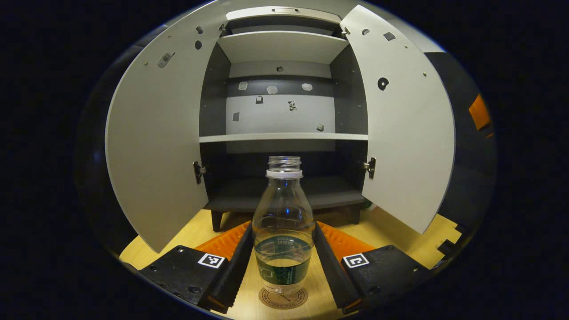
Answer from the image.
Say whether the spot at <217, 103> is located less than 300 millimetres from the camera that shot this.
A) No
B) Yes

A

If you measured straight from the spot at <345, 254> to the spot at <376, 130> with a ruler, what would you get?
A) 231 millimetres
B) 345 millimetres

B

Is it more than 300 millimetres from the camera to the cabinet at <283, 111>?
A) No
B) Yes

B

What depth does the camera see the spot at <345, 254> at?
A) 17 millimetres
B) 28 millimetres
C) 75 millimetres
D) 46 millimetres

C

Looking at this photo, is the spot at <338, 82> or the spot at <397, 139> farther from where the picture was taken?
A) the spot at <338, 82>
B) the spot at <397, 139>

A

checking depth order, the spot at <168, 173> or the spot at <376, 130> nearer the camera?
A) the spot at <376, 130>
B) the spot at <168, 173>

B

From where this photo was taken, how far away is the spot at <233, 191>?
A) 1661 millimetres
B) 1057 millimetres
C) 428 millimetres
D) 672 millimetres

C

